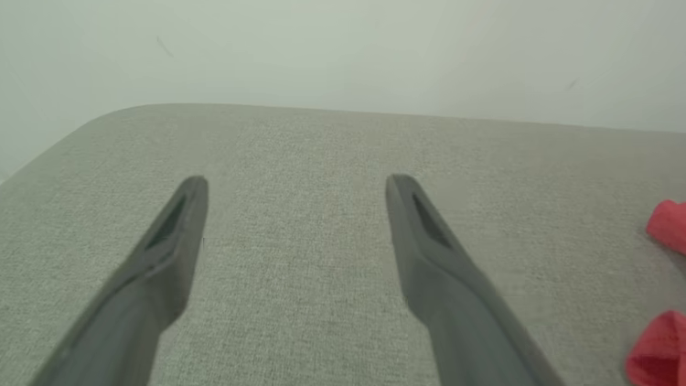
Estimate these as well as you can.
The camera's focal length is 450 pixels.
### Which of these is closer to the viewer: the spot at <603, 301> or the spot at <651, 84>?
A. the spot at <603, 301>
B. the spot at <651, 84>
A

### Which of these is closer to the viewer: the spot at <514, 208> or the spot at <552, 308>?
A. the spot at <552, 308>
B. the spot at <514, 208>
A

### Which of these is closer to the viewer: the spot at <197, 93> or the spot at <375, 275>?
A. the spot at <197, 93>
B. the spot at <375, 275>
B

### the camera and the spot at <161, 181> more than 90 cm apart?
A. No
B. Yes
A

